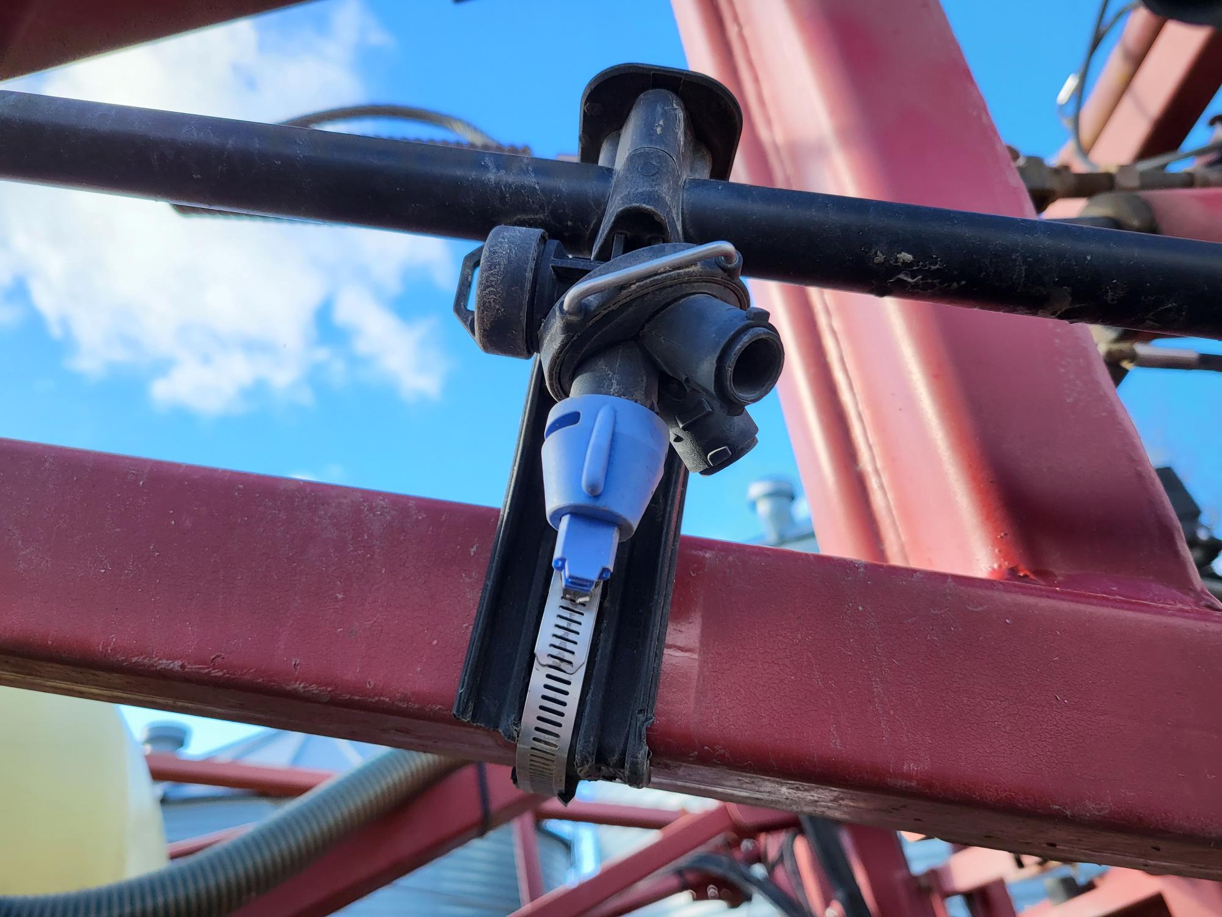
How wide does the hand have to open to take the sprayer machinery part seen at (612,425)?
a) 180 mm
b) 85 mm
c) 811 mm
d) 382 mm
b)
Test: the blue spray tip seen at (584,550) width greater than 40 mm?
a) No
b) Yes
a)
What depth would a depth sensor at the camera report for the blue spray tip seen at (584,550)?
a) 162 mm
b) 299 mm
b)
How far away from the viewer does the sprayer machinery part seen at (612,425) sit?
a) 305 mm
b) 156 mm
a)
